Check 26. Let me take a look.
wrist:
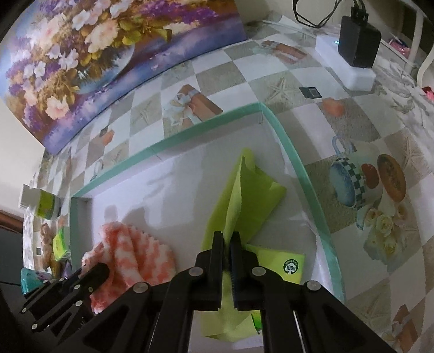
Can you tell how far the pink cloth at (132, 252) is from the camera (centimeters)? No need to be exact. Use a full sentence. Measured from the camera, the pink cloth at (132, 252) is 15 centimetres away.
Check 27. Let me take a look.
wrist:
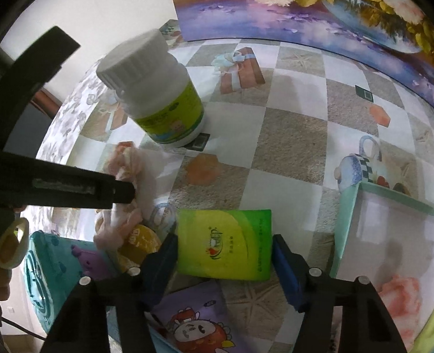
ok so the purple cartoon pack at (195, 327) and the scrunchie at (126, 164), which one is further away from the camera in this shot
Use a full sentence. Of the purple cartoon pack at (195, 327) and the scrunchie at (126, 164), the one with the larger depth is the scrunchie.
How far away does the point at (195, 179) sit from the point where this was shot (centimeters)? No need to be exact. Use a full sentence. From the lens, the point at (195, 179) is about 15 centimetres away.
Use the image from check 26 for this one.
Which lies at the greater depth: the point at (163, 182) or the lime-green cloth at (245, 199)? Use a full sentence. Of the point at (163, 182) and the lime-green cloth at (245, 199), the one with the larger depth is the point at (163, 182).
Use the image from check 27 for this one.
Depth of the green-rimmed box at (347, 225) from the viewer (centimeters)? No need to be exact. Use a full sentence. The distance between the lens and the green-rimmed box at (347, 225) is 8 centimetres.
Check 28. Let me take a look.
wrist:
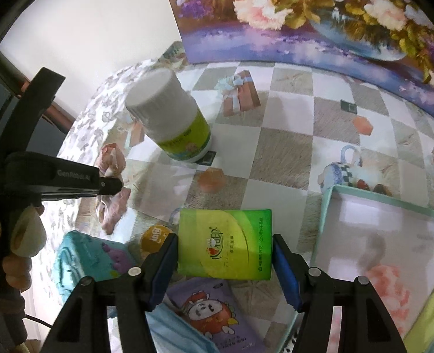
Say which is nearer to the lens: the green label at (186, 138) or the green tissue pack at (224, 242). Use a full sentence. Between the green label at (186, 138) and the green tissue pack at (224, 242), the one more in the foreground is the green tissue pack.
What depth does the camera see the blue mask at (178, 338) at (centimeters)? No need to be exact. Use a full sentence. The z-distance from the camera to the blue mask at (178, 338) is 10 centimetres.
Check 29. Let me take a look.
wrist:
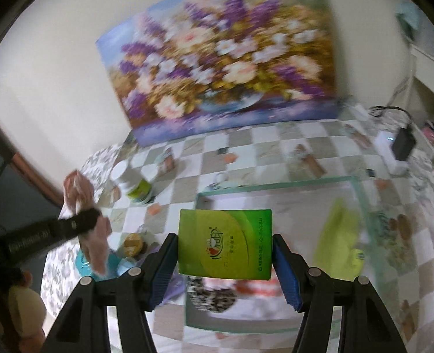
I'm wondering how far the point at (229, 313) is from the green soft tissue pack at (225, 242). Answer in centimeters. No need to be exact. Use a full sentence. The green soft tissue pack at (225, 242) and the point at (229, 313) are 19 centimetres apart.
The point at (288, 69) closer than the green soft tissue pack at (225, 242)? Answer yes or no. no
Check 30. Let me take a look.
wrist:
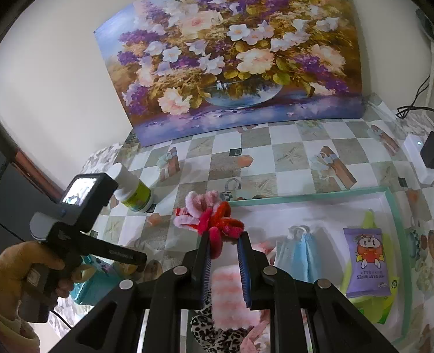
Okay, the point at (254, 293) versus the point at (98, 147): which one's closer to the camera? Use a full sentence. Between the point at (98, 147) and the point at (254, 293), the nearer to the camera turns out to be the point at (254, 293).
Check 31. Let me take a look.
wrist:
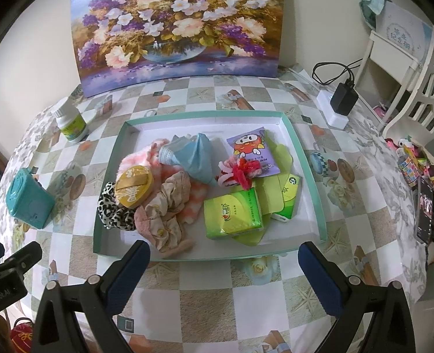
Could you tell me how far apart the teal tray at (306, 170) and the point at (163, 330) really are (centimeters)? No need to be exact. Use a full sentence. Going straight from the teal tray at (306, 170) to the point at (163, 330) covers 28 centimetres.
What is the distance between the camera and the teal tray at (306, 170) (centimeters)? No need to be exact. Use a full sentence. As far as I can tell, the teal tray at (306, 170) is 23 centimetres from the camera.
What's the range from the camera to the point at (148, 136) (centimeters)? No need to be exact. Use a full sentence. Relative to the camera, the point at (148, 136) sits at a depth of 29 centimetres.
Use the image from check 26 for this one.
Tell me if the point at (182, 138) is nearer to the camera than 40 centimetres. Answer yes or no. yes
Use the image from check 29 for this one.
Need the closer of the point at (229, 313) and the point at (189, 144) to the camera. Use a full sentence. Of the point at (229, 313) and the point at (189, 144), the lower depth value goes to the point at (229, 313).
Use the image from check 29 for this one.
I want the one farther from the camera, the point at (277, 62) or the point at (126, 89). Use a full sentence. Of the point at (277, 62) and the point at (126, 89), the one farther from the camera is the point at (126, 89).
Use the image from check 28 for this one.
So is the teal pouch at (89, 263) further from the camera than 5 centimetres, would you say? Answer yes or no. yes
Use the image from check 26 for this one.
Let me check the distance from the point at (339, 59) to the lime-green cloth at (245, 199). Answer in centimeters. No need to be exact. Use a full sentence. A straight line from the point at (339, 59) to the lime-green cloth at (245, 199) would be 23 centimetres long.
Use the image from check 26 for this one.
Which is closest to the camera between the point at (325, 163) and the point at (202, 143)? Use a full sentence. Of the point at (325, 163) and the point at (202, 143), nearest the camera position is the point at (325, 163).
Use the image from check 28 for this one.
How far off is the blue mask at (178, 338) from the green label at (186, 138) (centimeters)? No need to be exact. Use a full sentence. The Euclidean distance from the green label at (186, 138) to the blue mask at (178, 338) measures 18 centimetres.
